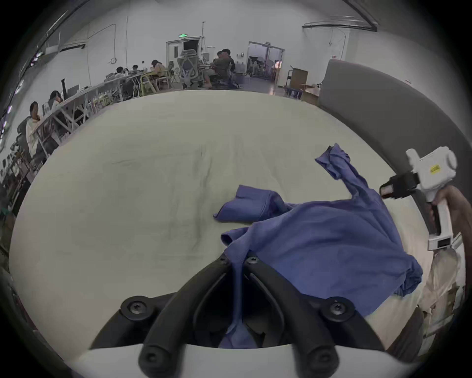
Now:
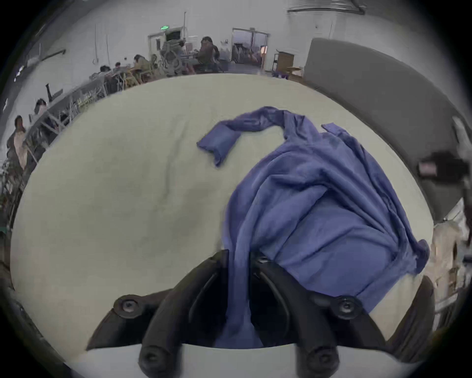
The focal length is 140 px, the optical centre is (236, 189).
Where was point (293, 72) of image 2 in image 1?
[306, 90]
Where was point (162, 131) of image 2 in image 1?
[180, 159]
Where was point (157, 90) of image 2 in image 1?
[173, 104]
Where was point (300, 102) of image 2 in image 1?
[315, 131]
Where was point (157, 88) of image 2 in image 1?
[174, 101]
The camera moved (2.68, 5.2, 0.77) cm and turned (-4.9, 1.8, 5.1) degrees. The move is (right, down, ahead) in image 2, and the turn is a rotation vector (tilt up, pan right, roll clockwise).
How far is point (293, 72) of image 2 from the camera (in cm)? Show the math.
Same point in image 1: (306, 90)
Lens distortion: too large to triangulate
Depth by eye ~ 298.4 cm
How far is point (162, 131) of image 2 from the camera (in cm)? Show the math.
Same point in image 1: (180, 159)
Lens distortion: too large to triangulate
Depth by eye ~ 27.2 cm
